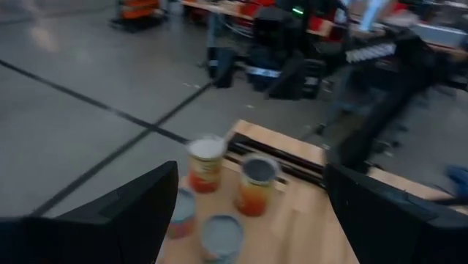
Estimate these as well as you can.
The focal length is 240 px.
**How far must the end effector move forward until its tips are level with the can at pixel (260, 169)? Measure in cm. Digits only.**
26.2

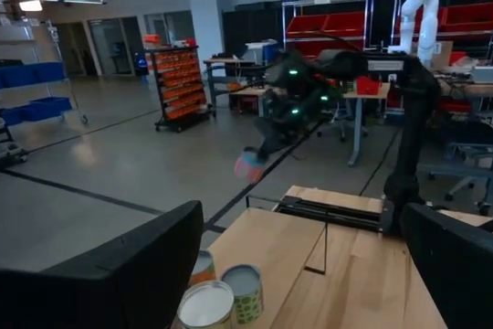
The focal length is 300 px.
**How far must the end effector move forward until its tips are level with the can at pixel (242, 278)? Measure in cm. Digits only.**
26.5

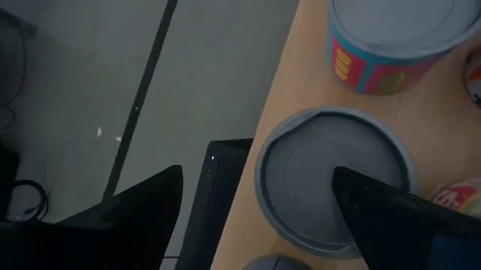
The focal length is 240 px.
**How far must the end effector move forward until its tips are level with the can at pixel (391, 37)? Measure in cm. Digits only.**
0.8

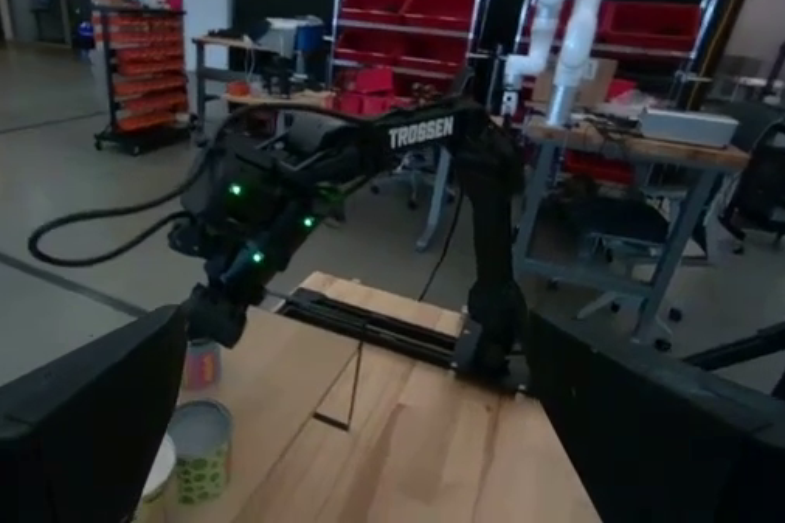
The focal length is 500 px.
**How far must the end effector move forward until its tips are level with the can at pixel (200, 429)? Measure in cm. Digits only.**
24.9

